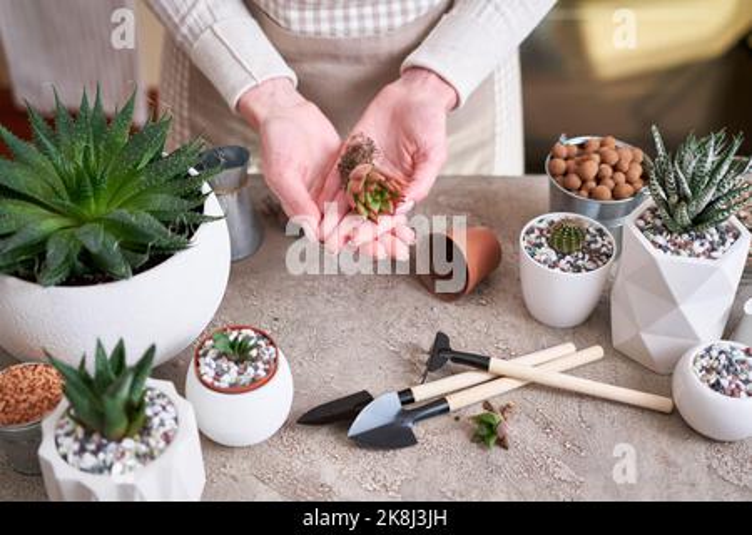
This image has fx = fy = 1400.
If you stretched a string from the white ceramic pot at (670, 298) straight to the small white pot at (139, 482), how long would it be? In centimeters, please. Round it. 42 cm
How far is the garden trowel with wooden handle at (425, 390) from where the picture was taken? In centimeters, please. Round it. 105 cm
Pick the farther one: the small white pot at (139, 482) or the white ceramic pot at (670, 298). the white ceramic pot
